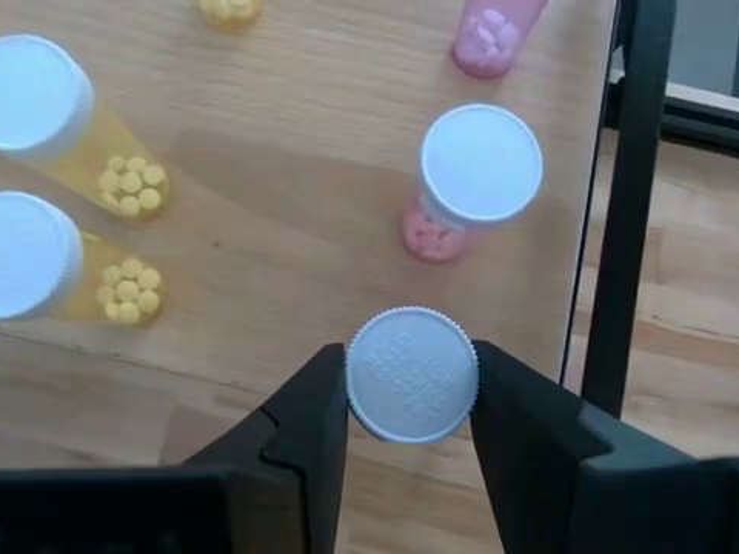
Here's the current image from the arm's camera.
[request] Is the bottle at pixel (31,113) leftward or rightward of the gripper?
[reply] left
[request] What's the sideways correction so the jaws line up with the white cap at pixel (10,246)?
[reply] left by 8.3cm
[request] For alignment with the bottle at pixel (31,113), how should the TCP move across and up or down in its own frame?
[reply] left by 8.1cm / up by 5.2cm
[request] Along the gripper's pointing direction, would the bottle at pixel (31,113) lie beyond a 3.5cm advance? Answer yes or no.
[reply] no
